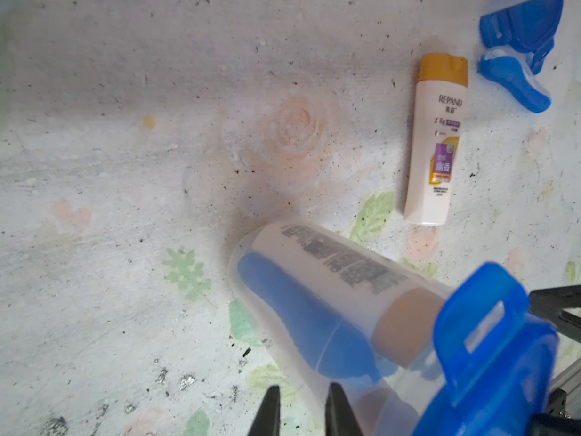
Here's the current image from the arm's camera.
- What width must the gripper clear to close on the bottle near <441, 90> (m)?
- Best guess: 0.036 metres.
